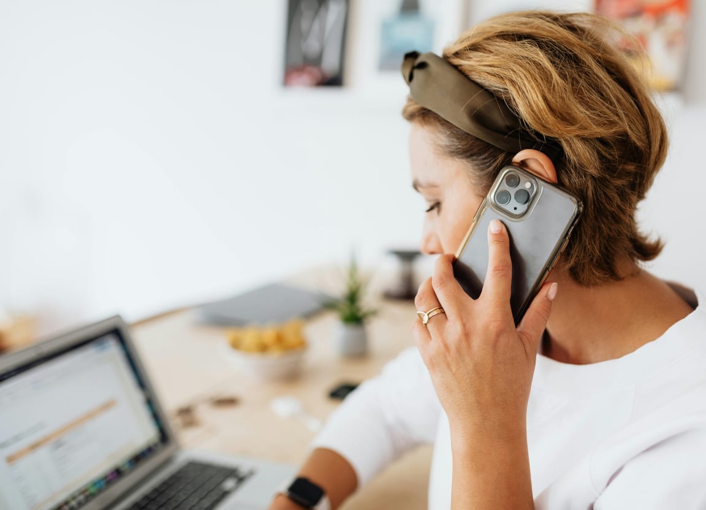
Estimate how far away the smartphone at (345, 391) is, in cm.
131.7
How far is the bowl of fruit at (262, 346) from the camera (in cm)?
139.3
